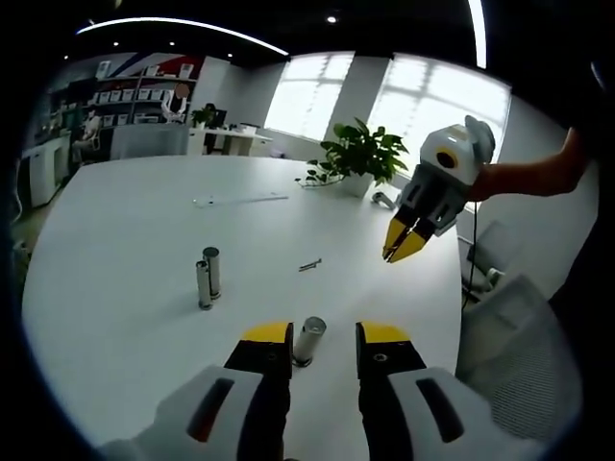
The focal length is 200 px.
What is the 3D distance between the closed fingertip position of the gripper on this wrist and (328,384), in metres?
0.108

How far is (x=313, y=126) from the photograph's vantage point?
122.79 inches

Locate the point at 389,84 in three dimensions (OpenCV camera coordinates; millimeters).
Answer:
(969, -2135, 2179)

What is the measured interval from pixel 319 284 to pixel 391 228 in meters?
0.146

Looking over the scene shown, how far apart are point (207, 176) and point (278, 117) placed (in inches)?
145.87

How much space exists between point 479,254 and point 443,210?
187.3cm

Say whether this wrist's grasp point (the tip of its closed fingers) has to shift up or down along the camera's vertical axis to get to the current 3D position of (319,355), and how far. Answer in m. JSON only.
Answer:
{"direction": "down", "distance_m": 0.077}

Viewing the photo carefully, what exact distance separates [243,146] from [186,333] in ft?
11.430

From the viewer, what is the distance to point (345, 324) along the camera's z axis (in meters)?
0.252

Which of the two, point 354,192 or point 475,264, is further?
point 475,264

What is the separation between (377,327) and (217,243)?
0.302 m

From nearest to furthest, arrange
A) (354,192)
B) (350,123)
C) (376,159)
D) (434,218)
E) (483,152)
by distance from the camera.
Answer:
(483,152) < (434,218) < (376,159) < (354,192) < (350,123)

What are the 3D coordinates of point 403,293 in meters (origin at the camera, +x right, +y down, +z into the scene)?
(0.157, 0.113, 0.356)

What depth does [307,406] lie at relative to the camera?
0.138 metres

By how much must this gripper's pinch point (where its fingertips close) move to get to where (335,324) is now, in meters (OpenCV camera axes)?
(0.015, 0.060, 0.132)

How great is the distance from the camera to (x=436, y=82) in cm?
179.0

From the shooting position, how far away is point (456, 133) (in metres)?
0.161

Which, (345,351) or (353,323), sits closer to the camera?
(345,351)

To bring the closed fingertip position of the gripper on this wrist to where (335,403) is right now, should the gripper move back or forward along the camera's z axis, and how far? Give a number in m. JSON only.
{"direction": "forward", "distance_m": 0.031}

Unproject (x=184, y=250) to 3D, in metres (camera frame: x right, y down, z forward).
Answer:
(-0.216, 0.025, 0.266)

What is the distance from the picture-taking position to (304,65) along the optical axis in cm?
301.2

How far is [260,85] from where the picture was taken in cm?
372.7

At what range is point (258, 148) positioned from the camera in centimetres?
304.8

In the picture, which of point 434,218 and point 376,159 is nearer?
point 434,218

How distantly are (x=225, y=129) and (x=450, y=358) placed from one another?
394.5 cm

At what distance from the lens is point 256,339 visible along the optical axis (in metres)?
0.078

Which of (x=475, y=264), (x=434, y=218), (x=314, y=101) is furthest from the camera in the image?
(x=314, y=101)
